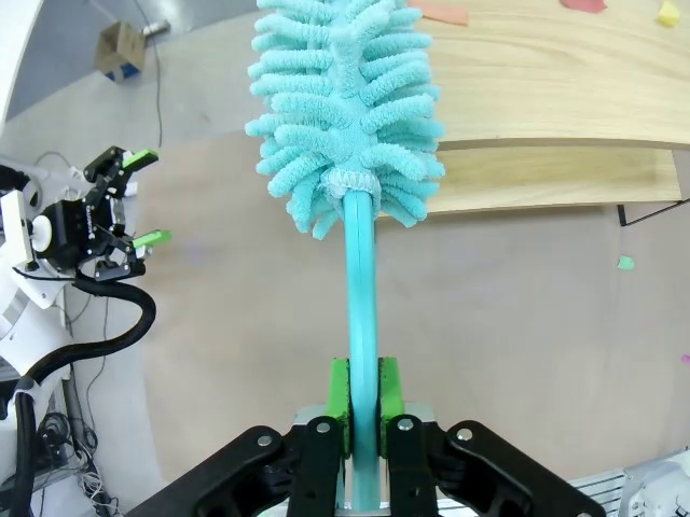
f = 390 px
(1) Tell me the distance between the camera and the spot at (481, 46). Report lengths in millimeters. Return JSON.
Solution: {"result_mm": 198}
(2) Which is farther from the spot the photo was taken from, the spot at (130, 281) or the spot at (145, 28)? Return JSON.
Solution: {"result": "spot at (145, 28)"}
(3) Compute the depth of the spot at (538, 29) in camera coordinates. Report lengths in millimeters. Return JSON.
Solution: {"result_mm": 194}
